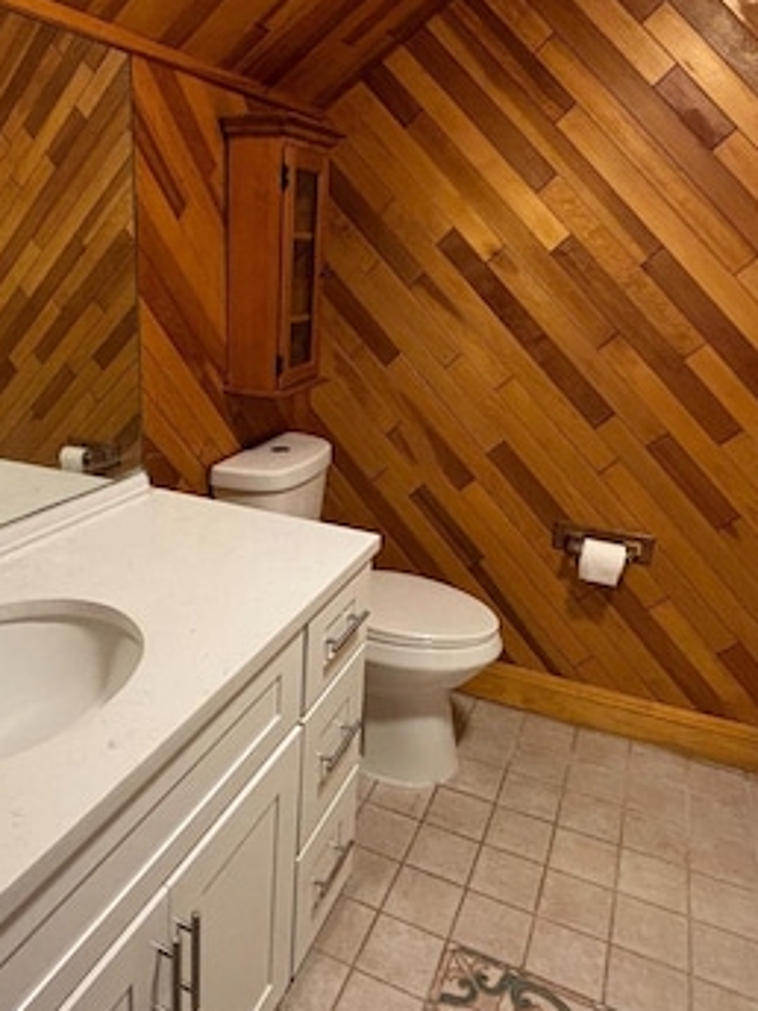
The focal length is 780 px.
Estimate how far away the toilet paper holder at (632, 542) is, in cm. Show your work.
Opposite edges: (551, 536), (654, 553)
Real size ≈ 29.1 cm
Size in pixels = √((654 − 551)² + (553 − 536)²) = 104 px
Depth = focal length × real size ÷ size in pixels = 780 × 29.1 ÷ 104 = 218.2 cm
